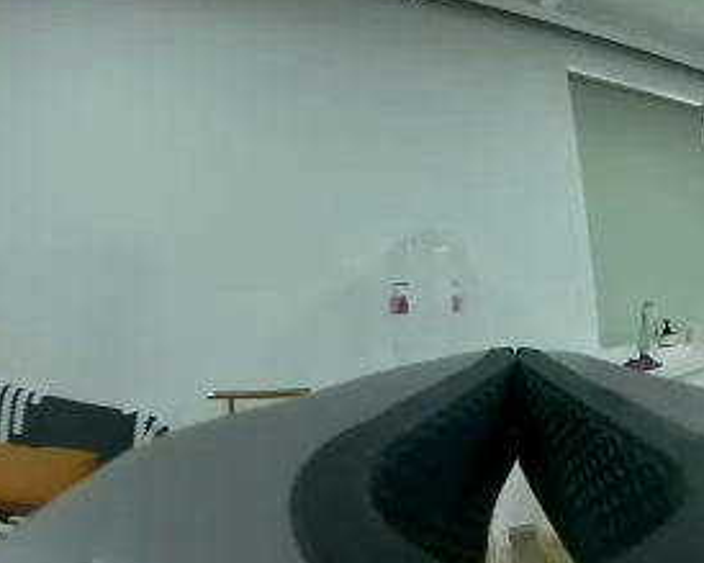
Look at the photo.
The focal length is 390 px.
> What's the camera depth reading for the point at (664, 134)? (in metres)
1.87
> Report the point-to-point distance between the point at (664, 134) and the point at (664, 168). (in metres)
0.28
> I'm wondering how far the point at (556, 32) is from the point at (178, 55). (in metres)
2.10
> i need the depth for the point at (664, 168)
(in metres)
1.84
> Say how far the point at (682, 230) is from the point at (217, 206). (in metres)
2.54
